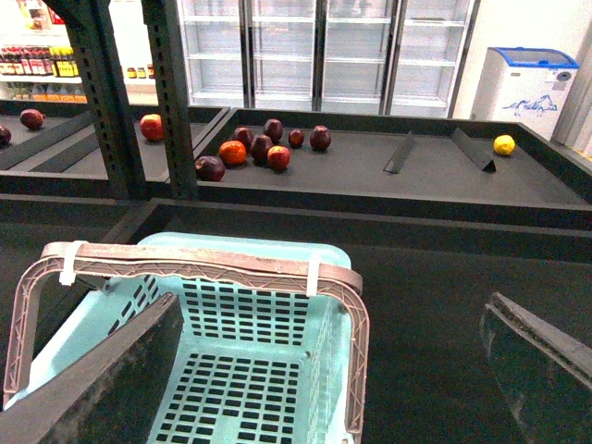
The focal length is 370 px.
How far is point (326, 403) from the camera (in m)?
0.356
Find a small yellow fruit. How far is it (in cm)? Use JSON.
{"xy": [504, 143], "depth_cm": 135.5}
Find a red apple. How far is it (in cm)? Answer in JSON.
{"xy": [278, 154], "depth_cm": 121.2}
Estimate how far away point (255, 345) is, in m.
0.580
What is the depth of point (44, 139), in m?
1.397
